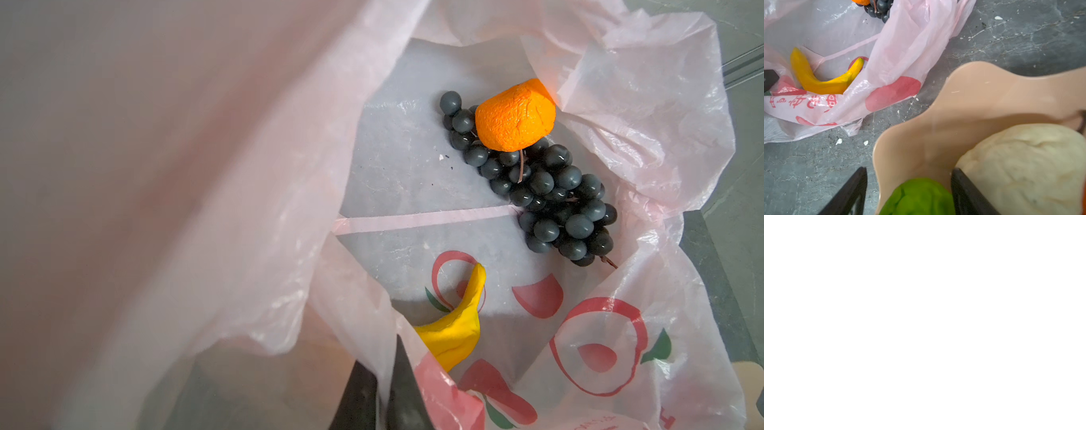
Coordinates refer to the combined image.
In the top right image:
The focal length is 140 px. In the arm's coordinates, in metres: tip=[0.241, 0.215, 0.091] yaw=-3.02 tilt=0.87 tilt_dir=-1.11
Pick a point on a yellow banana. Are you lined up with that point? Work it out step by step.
Yellow banana: pixel (820, 82)
Spot straight below the gripper: (932, 161)
Gap right in the image ≈ -0.184 m
Gap up in the image ≈ 0.116 m
Image right, in the arm's axes = (cos(yaw), sin(yaw)) = (cos(-3.02), sin(-3.02)) = (-0.993, -0.121)
Image up, in the arm's axes = (-sin(yaw), cos(yaw)) = (0.121, -0.993)
Move = gap right × image right + gap up × image up = -0.184 × (-0.993, -0.121) + 0.116 × (0.121, -0.993) = (0.197, -0.093) m
New position = tip + move = (0.241, 0.215) + (0.197, -0.093) = (0.438, 0.122) m
Distance to move = √(0.197² + (-0.093)²) = 0.218 m
Lined up (within 0.02 m)? 0.218 ≥ 0.02, so no
